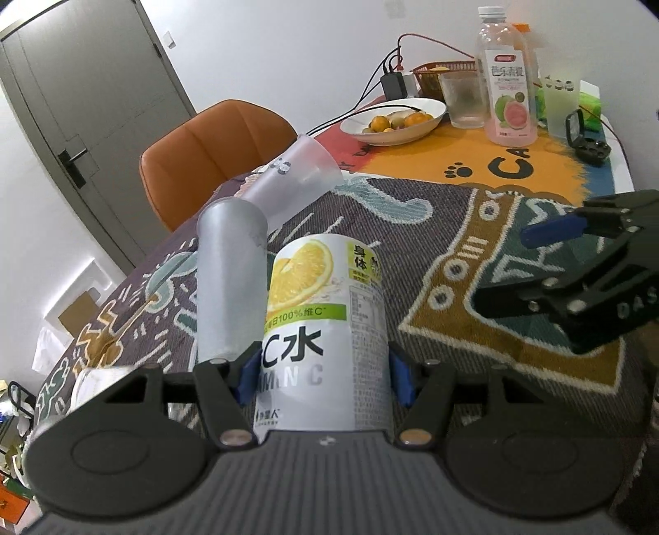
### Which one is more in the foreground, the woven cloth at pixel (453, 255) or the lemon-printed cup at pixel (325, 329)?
lemon-printed cup

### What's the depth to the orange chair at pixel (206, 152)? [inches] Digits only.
29.5

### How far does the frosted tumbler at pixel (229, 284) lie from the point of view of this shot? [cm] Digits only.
24.6

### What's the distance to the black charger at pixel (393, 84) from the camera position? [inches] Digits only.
21.5

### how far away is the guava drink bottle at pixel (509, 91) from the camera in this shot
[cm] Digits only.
31.1

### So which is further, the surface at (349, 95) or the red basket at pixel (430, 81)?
surface at (349, 95)

